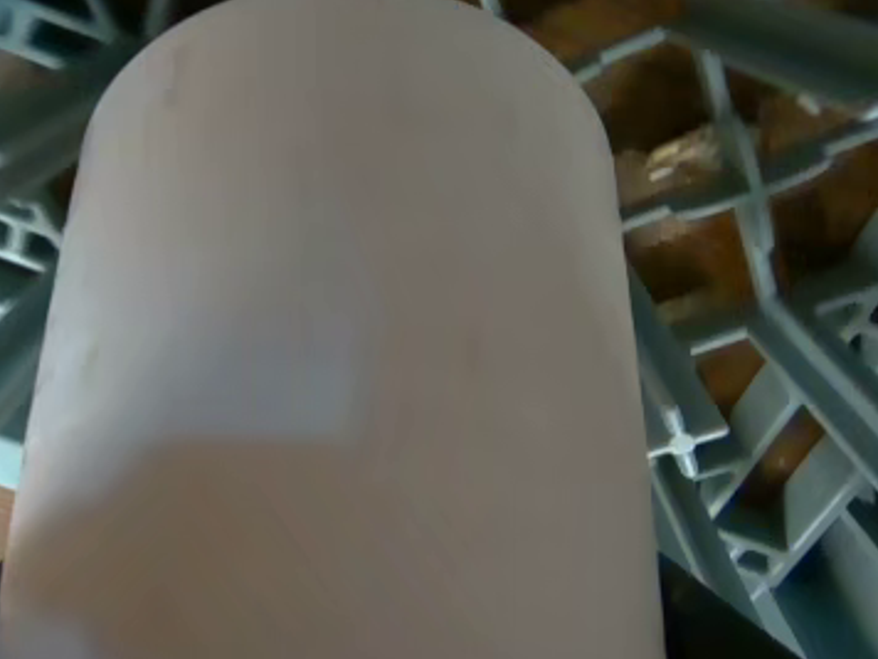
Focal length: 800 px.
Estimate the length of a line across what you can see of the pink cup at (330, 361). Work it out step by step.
Physical span ≈ 6.1 cm
Opposite edges: (40, 361), (635, 361)
Span in pixels = 635 - 40 = 595 px
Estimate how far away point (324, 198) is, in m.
0.073
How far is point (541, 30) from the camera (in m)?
0.178
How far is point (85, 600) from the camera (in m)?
0.065
